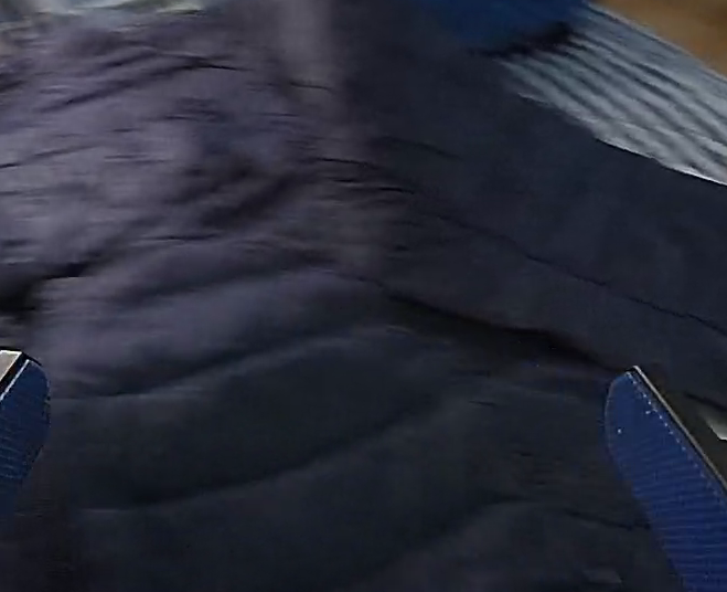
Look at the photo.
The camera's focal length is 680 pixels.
- Euclidean the spot at x=530, y=362–the spot at x=494, y=447 (centimetres): 4.8
- lens-to-spot at x=88, y=64 distance (centimetres): 52.3
- distance from camera to the spot at x=494, y=447 (centimetres): 28.0
- the spot at x=291, y=591 to the spot at x=342, y=561 dist (centimetres): 2.3
- camera depth of the spot at x=530, y=362 (centimetres): 30.7
- lens-to-spot at x=310, y=135 distance (centimetres): 41.3
